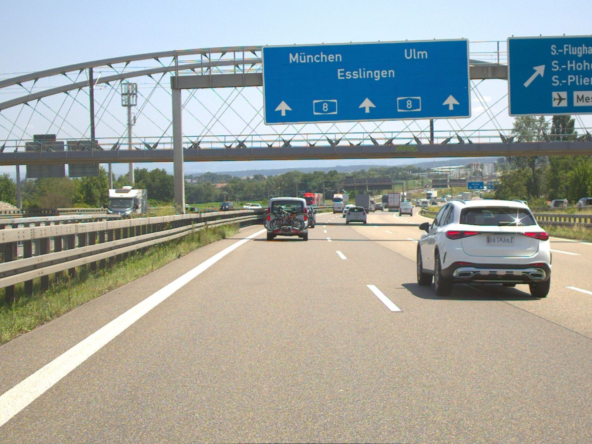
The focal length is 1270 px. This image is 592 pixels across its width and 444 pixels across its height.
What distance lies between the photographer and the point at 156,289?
22.9 metres

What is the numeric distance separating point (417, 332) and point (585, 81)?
141 feet

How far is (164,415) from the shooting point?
367 inches

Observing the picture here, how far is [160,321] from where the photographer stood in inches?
658

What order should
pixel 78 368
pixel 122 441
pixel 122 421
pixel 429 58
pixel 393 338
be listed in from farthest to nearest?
pixel 429 58 → pixel 393 338 → pixel 78 368 → pixel 122 421 → pixel 122 441

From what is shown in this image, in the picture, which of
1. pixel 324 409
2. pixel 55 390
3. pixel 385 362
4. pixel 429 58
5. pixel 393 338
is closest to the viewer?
pixel 324 409

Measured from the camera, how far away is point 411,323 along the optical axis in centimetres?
1686

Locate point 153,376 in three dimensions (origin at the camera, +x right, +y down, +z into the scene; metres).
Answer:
(-1.29, 1.39, 11.46)

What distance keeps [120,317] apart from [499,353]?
5937 mm

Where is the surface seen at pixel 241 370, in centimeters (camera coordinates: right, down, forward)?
(-51, 139, 1194)

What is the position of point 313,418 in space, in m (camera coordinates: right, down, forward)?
(0.13, 1.43, 9.29)

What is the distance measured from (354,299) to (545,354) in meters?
7.77

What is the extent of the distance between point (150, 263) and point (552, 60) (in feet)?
104

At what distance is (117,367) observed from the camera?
1207 cm

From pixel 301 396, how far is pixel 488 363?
9.49 feet

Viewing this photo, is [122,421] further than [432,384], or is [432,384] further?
[432,384]

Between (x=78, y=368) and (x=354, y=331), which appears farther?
(x=354, y=331)

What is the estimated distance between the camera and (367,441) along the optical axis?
8392 millimetres

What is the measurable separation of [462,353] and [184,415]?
15.9 feet

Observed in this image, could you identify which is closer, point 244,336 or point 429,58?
point 244,336

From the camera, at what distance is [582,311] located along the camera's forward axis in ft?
63.1

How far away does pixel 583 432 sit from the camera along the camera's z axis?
8.70 m

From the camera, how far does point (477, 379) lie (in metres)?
11.5
